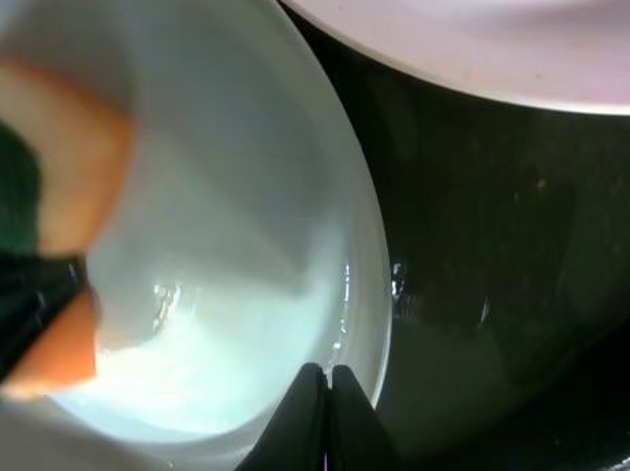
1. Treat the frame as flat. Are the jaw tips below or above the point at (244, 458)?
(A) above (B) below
(A)
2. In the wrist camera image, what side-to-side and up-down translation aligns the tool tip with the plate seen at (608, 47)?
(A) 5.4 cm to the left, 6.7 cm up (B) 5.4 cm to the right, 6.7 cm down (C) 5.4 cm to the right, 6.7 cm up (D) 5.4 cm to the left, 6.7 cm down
(C)
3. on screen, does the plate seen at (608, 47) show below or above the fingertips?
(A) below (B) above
(B)
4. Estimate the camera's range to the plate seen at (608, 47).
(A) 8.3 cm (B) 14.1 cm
(A)
